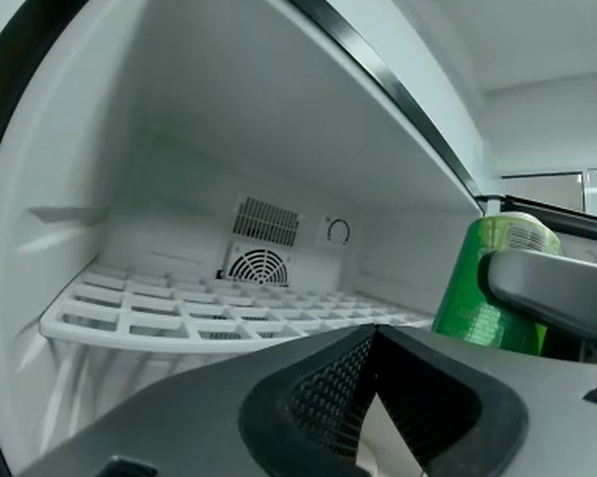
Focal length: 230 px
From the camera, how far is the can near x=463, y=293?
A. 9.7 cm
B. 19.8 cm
A
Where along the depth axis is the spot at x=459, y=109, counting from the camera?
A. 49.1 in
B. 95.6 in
A
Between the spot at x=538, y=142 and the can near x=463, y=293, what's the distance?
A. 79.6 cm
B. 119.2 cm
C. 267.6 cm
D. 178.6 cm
C
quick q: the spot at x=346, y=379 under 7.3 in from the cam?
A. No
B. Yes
B
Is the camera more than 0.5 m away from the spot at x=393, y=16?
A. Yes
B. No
A
